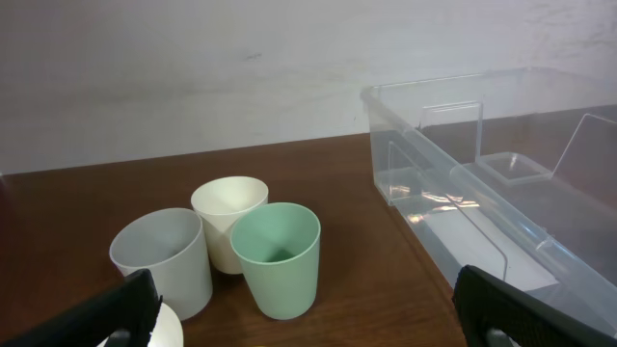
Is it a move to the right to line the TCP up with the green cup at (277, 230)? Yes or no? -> no
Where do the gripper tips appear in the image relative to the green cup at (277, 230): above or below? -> below
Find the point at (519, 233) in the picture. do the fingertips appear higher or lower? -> lower
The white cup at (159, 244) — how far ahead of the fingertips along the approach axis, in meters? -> 0.17m
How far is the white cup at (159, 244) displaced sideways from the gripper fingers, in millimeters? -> 146mm to the left
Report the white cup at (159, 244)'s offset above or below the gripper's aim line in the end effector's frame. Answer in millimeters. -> 123mm down
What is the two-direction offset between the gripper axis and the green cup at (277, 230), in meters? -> 0.03m to the left; 0.11m down
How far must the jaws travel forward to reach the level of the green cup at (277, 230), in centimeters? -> 18cm
